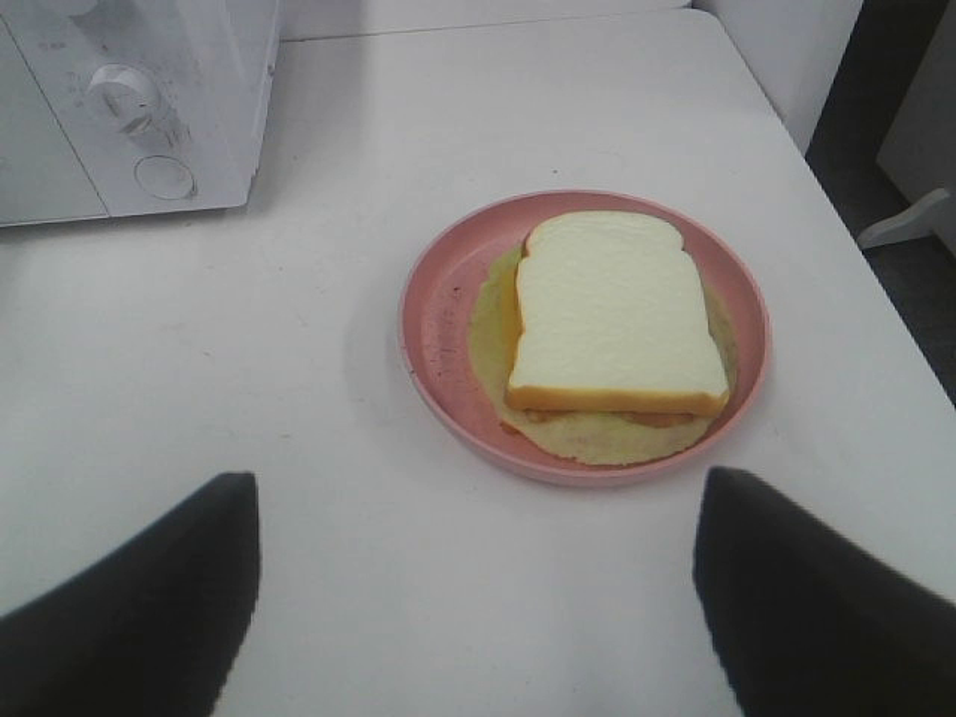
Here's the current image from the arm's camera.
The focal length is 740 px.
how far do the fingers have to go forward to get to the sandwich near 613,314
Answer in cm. About 26.8 cm
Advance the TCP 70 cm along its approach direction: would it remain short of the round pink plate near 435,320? No
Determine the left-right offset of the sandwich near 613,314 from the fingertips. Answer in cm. Right: 7.7 cm
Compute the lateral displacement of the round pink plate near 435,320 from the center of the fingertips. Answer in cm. Left: 1.9 cm
